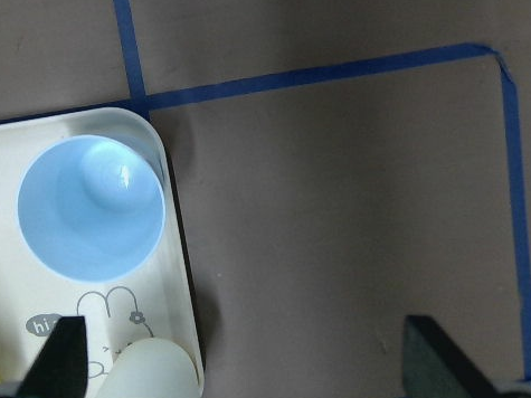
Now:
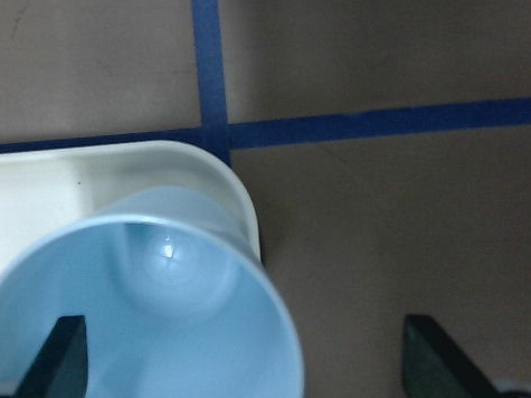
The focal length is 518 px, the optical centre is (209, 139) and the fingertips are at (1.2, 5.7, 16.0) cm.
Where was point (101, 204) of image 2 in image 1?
[76, 147]
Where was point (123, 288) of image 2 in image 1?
[93, 196]
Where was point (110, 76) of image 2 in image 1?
[74, 73]
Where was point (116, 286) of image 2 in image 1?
[89, 195]
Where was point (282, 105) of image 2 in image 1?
[176, 82]
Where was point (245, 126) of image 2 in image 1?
[156, 96]
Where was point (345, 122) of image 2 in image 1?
[213, 89]
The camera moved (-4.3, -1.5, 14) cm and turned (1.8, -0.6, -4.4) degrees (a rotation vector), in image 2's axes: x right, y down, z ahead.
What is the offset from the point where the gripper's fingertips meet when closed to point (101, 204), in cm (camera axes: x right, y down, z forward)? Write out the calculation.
Same point in image 1: (76, 147)
Lens distortion: small
With the camera's turn undone = (76, 147) rotated by (-1.8, 0.6, 4.4) degrees = (81, 153)
Shift in y = 153 - 204 = -51 px
Pixels from centre = 153 - 139 = 14 px
Depth = (focal length * move down - pixels from centre * move ahead) / shift = (518 * (-1.5) - 14 * 14) / (-51) = (-777 - 196) / (-51) = -973 / (-51) = 19.1 cm
Right of the camera = (x - centre x) * depth / focal length = (101 - 209) * 19.1 / 518 = -4.0 cm
Down from the camera = (y - centre y) * depth / focal length = (204 - 139) * 19.1 / 518 = 2.4 cm
From the fingertips = (right, down, depth) - fingertips = (-4.0, 2.4, 19.1) - (1.2, 5.7, 16.0) = (-5.2, -3.3, 3.1) cm
Between the fingers? no
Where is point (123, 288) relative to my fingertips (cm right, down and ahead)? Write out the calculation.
Same point in image 1: (93, 196)
Lens distortion: small
With the camera's turn undone = (93, 196) rotated by (-1.8, 0.6, 4.4) degrees = (94, 203)
Shift in y = 203 - 288 = -85 px
Pixels from centre = 203 - 139 = 64 px
Depth = (focal length * move down - pixels from centre * move ahead) / shift = (518 * (-1.5) - 64 * 14) / (-85) = (-777 - 896) / (-85) = -1673 / (-85) = 19.7 cm
Right of the camera = (x - centre x) * depth / focal length = (123 - 209) * 19.7 / 518 = -3.3 cm
Down from the camera = (y - centre y) * depth / focal length = (288 - 139) * 19.7 / 518 = 5.7 cm
From the fingertips = (right, down, depth) - fingertips = (-3.3, 5.7, 19.7) - (1.2, 5.7, 16.0) = (-4.5, 0.0, 3.7) cm
Between the fingers? no
